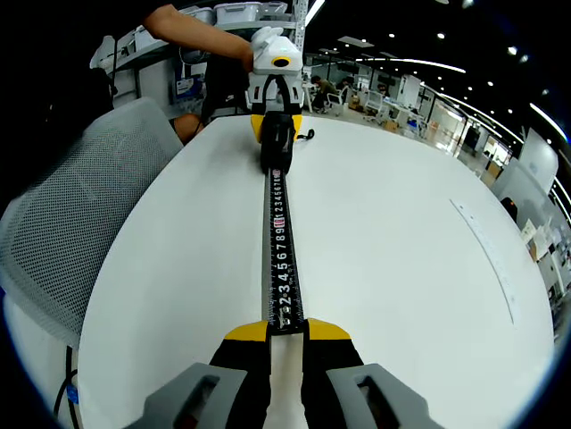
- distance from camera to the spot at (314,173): 28 centimeters.
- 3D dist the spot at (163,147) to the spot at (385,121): 468 centimeters.
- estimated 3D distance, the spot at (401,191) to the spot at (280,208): 22 centimeters.
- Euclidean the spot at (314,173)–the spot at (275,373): 26 centimeters.
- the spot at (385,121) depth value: 349 centimeters.
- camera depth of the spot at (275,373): 10 centimeters.
